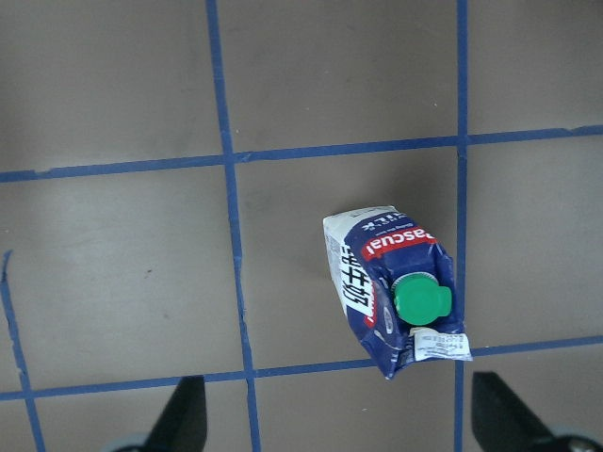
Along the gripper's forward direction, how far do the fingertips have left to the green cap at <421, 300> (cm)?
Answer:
11.4
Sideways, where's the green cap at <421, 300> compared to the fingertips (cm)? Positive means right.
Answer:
6.2
